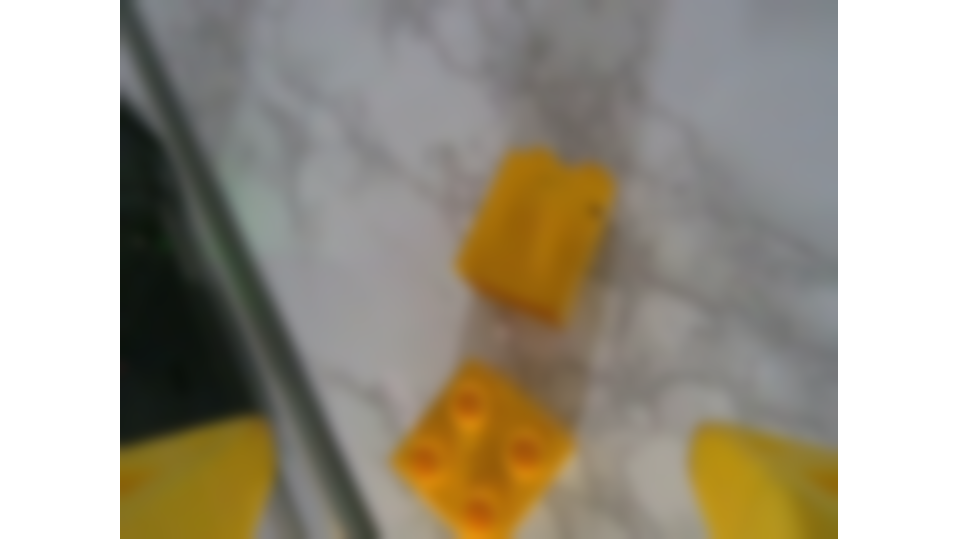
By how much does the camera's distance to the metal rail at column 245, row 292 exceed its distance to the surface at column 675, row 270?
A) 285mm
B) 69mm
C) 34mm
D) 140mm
C)
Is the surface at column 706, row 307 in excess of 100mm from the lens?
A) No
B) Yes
B)
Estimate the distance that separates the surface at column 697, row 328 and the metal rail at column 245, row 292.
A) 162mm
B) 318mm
A)
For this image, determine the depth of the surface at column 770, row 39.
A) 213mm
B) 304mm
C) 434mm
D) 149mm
D)
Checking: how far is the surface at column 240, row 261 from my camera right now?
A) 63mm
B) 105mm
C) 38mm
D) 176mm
D)
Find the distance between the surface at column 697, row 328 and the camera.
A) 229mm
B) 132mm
B)
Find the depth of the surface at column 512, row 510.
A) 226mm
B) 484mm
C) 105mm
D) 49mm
C)
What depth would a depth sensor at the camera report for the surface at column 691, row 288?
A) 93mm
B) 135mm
B)
